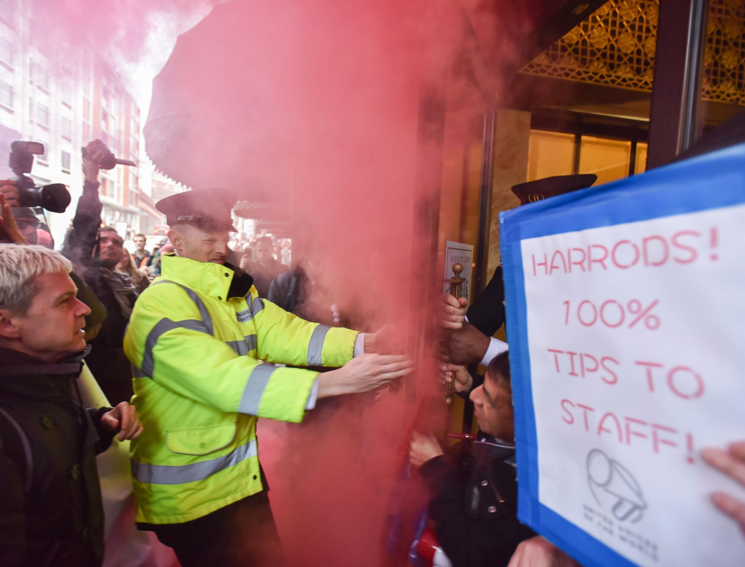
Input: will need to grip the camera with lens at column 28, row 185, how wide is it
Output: 15 centimeters
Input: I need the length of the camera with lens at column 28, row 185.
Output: 28 centimeters
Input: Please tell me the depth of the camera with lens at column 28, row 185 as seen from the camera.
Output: 173 centimeters
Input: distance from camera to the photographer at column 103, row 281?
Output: 226 centimeters
